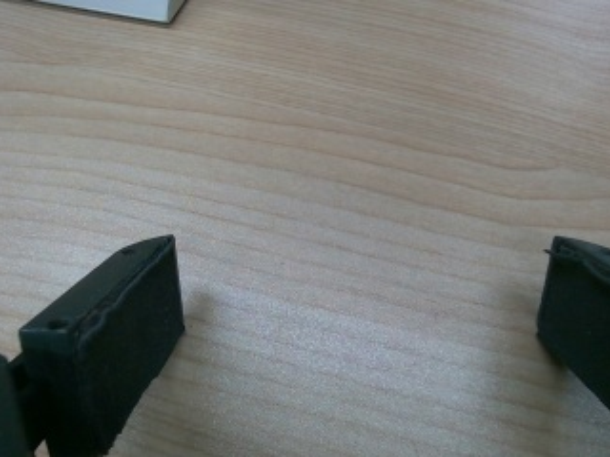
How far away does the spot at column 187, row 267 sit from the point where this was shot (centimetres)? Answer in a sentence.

Along the camera's viewing axis, the spot at column 187, row 267 is 10.9 cm out.

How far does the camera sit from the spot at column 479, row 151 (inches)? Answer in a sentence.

The depth of the spot at column 479, row 151 is 4.8 in.

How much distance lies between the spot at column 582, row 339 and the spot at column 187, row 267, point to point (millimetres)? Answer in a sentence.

In the real scene, the spot at column 582, row 339 and the spot at column 187, row 267 are separated by 89 mm, point to point.

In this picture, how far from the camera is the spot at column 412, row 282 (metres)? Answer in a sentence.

The spot at column 412, row 282 has a depth from the camera of 0.104 m.

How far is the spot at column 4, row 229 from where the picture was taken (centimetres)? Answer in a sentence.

From the lens, the spot at column 4, row 229 is about 11.6 cm away.

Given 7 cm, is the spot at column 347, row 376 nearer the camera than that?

No

